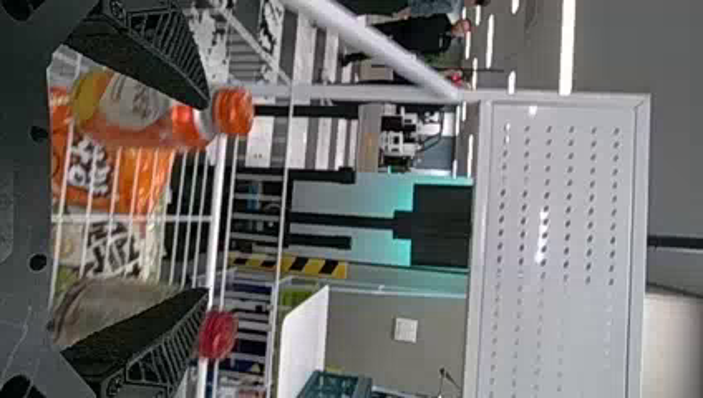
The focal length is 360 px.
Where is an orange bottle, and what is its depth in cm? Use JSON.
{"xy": [153, 113], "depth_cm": 26.0}
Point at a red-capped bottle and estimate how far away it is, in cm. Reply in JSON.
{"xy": [216, 335], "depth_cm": 26.6}
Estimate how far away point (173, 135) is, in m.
0.268
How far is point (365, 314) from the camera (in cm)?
212.0
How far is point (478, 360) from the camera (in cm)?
42.5
